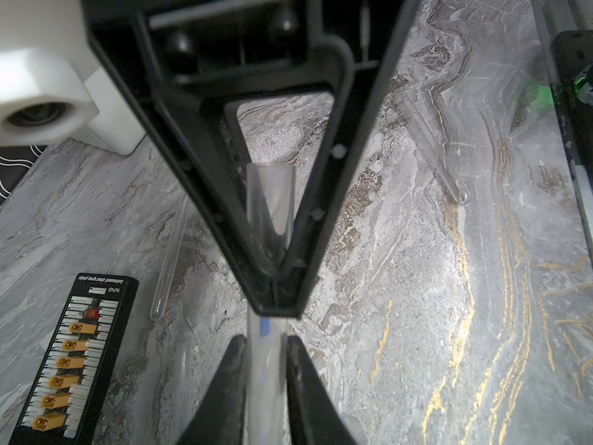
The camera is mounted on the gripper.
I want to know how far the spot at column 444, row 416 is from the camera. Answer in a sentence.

The camera is 0.208 m from the spot at column 444, row 416.

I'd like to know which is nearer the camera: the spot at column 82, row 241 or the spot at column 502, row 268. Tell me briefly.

Going with the spot at column 502, row 268.

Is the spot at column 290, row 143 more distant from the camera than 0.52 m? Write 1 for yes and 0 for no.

0

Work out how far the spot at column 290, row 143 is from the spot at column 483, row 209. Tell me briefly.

Around 0.218 m, point to point.

